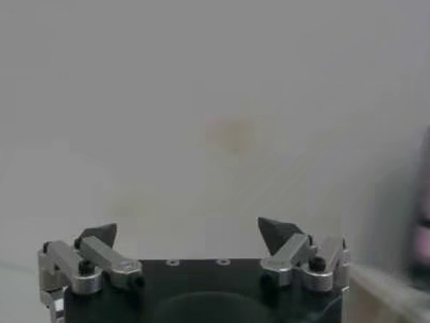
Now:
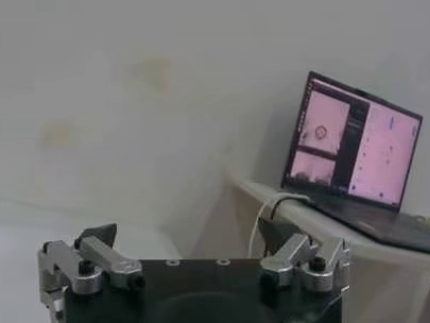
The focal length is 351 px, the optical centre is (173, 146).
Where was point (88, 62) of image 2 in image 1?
[165, 130]
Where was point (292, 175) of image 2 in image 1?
[421, 261]
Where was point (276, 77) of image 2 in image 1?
[385, 134]
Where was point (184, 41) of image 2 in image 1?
[270, 101]
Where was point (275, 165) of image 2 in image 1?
[391, 241]
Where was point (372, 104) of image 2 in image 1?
out of view
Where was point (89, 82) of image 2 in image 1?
[166, 152]
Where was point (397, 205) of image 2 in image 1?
out of view
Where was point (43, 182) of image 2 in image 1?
hidden
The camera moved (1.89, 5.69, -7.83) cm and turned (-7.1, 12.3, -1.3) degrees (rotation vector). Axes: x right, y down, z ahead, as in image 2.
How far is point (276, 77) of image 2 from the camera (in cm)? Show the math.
In image 1: (385, 134)
Lens distortion: small
Without the rotation = (385, 134) rotated by (7.1, -12.3, 1.3) degrees = (295, 97)
Parallax in y = 97 - 77 = 20 px
Pixels from centre = 97 - 146 = -49 px
Depth = (focal length × move down - pixels from centre × move ahead) / parallax = (351 × 5.69 - (-49) × (-7.83)) / 20 = (1997.19 - 383.67) / 20 = 1613.52 / 20 = 80.7 cm
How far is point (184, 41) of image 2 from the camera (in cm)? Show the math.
In image 1: (270, 101)
Lens distortion: small
Without the rotation = (270, 101) rotated by (7.1, -12.3, 1.3) degrees = (195, 59)
Parallax in y = 59 - 41 = 18 px
Pixels from centre = 59 - 146 = -87 px
Depth = (focal length × move down - pixels from centre × move ahead) / parallax = (351 × 5.69 - (-87) × (-7.83)) / 18 = (1997.19 - 681.21) / 18 = 1315.98 / 18 = 73.1 cm
